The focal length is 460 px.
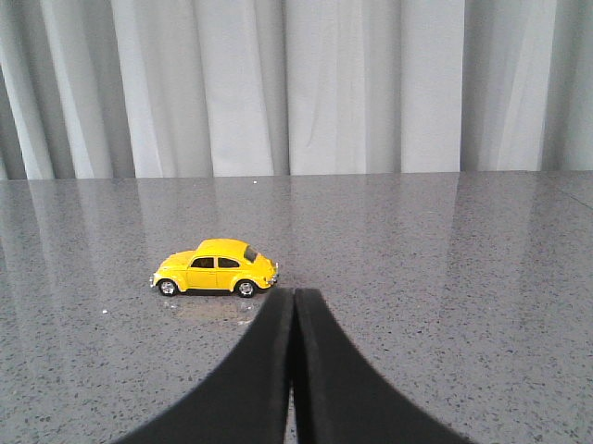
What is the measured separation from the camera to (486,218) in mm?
553

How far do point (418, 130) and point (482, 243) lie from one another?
0.295m

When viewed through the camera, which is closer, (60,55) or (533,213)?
(533,213)

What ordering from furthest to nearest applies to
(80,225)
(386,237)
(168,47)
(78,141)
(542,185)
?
(78,141) → (168,47) → (542,185) → (80,225) → (386,237)

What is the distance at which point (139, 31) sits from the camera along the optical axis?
0.702 metres

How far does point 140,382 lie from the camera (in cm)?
29.5

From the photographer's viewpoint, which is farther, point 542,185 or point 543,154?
point 543,154

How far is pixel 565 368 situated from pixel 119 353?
0.983 ft

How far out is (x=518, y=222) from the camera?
538mm

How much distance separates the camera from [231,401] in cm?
6.6

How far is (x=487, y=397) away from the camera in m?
0.274

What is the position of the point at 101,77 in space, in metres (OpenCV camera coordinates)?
(-0.310, -0.217, 0.743)

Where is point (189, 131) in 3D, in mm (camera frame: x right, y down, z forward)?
(-173, -133, 762)

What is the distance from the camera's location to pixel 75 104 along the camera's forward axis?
0.737 meters

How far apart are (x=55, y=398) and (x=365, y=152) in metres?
0.577

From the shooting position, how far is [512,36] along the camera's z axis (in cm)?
66.1

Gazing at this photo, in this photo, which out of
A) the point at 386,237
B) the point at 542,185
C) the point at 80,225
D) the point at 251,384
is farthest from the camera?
the point at 542,185

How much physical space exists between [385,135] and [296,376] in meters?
0.691

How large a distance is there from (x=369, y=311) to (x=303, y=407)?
0.960 ft

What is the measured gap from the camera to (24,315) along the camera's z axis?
1.231ft

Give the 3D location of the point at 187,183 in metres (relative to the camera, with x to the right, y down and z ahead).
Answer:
(-0.170, -0.044, 0.731)

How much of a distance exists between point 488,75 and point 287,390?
730mm

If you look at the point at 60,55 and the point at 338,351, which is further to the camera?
the point at 60,55
